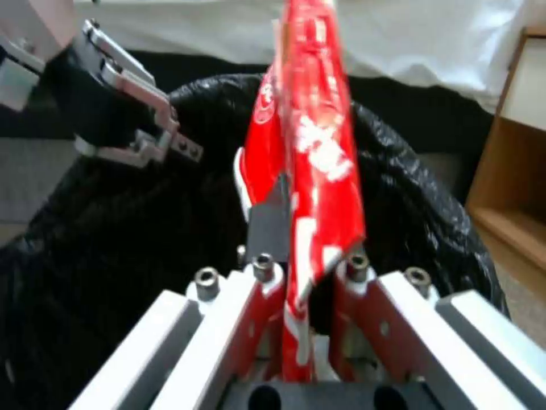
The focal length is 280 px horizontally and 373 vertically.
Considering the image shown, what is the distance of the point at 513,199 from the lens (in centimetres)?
82.0

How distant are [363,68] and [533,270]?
56.9 centimetres

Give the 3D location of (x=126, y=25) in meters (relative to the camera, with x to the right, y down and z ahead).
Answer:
(-0.234, -0.214, 0.434)

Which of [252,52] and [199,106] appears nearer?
[199,106]

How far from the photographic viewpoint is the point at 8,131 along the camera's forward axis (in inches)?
18.94

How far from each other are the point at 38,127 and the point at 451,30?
0.842 m

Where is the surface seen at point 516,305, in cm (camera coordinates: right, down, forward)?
(53.8, 16.6, 60.4)

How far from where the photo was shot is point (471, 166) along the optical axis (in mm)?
786

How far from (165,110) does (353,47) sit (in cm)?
46.1

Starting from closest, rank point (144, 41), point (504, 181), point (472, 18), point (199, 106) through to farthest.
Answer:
1. point (199, 106)
2. point (144, 41)
3. point (472, 18)
4. point (504, 181)

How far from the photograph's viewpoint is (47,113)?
1.590 feet

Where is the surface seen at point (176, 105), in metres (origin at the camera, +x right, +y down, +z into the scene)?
(-0.075, -0.058, 0.211)

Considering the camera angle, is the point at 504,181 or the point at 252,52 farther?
the point at 504,181

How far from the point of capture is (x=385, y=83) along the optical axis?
613 millimetres

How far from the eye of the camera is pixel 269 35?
0.501 meters

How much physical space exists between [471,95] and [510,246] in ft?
1.047

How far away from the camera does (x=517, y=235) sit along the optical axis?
2.370 ft

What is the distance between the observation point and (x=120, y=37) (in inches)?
17.60

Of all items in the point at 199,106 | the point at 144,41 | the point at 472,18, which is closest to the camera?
the point at 199,106

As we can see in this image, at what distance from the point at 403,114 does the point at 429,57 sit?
0.105 metres

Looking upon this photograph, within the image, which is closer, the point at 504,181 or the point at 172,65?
the point at 172,65

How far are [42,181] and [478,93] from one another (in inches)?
38.16

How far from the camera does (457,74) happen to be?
62.7 cm
